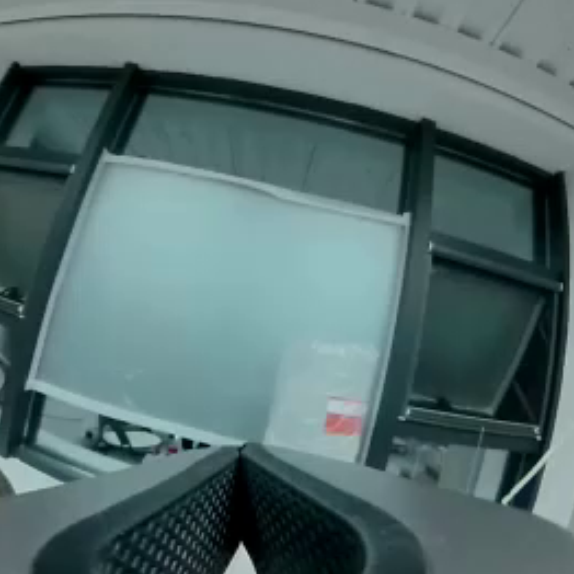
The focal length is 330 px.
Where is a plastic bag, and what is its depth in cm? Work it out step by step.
Pixel: (323, 399)
Endpoints: (277, 386), (369, 406)
Size in pixels = √((369 - 277)² + (406 - 386)²) = 94 px
Real size ≈ 26.3 cm
Distance from the camera = focal length · real size / size in pixels = 330 · 26.3 / 94 = 92.3 cm
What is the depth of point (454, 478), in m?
1.457
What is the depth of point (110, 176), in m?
1.589
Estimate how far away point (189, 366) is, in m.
1.435
